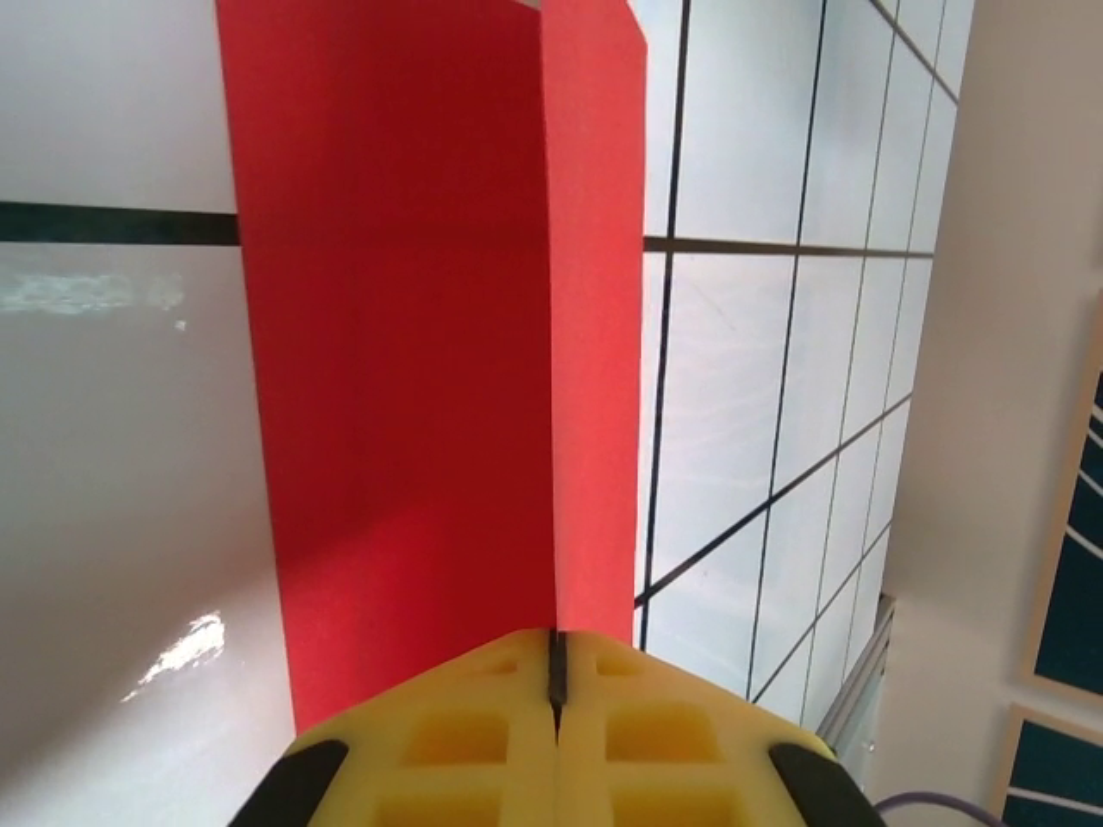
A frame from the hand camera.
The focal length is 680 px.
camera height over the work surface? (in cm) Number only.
8.7

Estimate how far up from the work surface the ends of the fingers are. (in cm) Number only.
3.9

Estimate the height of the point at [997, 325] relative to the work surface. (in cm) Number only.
4.0

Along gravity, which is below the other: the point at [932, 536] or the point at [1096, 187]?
point at [932, 536]

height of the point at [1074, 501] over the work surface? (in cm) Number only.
11.0

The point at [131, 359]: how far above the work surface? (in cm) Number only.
0.0

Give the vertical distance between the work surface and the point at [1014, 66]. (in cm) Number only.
2.3

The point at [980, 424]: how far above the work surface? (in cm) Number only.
4.1

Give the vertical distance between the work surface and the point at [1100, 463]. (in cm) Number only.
12.0

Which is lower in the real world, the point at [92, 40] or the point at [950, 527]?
point at [92, 40]

